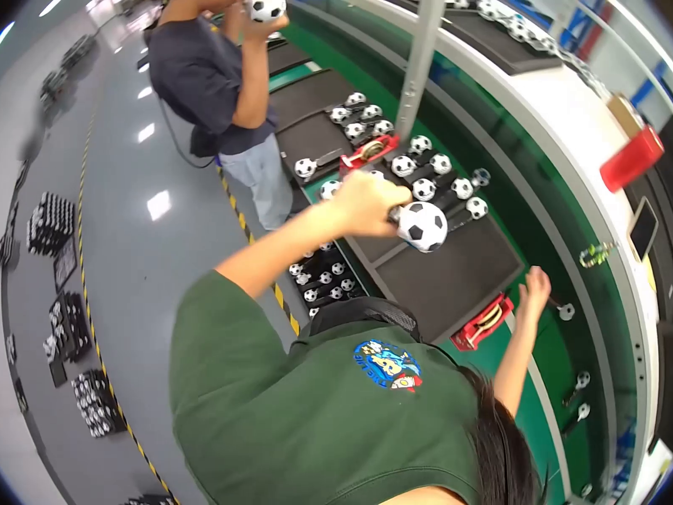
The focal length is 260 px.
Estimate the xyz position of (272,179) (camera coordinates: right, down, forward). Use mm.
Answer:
(-240, -275, 929)

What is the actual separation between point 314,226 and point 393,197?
0.11 metres

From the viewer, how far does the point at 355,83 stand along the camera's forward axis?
3.547ft

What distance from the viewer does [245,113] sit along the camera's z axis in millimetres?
498

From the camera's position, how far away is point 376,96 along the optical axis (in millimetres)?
1107

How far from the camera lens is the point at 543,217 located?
83.4 cm

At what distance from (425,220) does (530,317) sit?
0.34 m

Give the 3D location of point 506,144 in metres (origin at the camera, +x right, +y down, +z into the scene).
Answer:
(0.960, -0.616, 1.150)

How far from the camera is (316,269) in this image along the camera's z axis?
1448 mm

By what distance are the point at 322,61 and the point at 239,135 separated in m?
0.82

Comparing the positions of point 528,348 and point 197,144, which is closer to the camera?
point 528,348

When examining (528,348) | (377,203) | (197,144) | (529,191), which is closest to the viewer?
(377,203)

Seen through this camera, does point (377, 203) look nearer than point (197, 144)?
Yes

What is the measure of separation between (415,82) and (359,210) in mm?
490

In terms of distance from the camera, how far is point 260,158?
816 mm

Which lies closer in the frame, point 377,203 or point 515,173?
point 377,203

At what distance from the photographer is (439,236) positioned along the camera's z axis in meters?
0.30

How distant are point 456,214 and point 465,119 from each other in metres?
0.66

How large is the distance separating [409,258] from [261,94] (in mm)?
533

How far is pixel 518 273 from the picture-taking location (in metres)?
0.67

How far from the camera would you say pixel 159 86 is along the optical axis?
419 millimetres

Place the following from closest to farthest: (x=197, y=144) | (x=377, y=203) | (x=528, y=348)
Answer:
(x=377, y=203) < (x=528, y=348) < (x=197, y=144)

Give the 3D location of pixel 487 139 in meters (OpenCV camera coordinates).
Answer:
(0.690, -0.517, 0.967)
